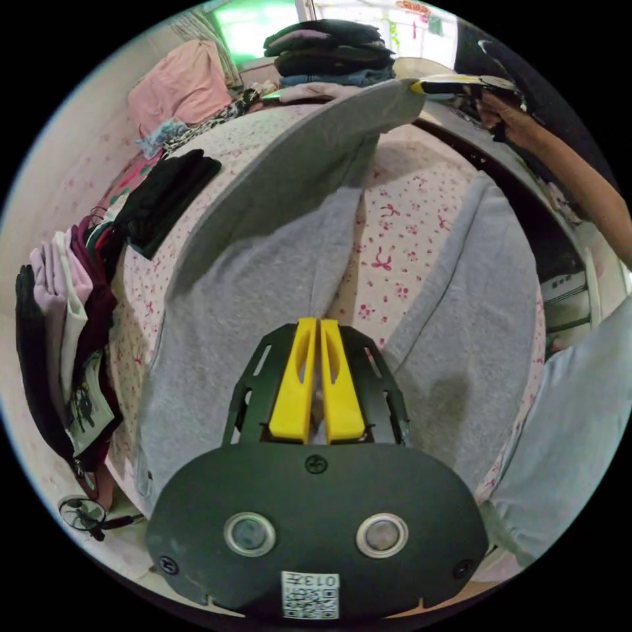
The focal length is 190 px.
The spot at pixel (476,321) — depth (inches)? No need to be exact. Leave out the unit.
9
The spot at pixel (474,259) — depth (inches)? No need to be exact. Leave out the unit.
9
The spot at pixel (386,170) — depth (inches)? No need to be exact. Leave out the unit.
11
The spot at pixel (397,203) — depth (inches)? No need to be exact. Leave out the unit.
11
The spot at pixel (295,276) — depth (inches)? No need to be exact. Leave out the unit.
10
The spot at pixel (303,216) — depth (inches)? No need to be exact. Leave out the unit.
11
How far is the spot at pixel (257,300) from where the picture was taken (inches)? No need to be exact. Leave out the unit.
10
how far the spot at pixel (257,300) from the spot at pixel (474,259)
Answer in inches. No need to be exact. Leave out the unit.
14
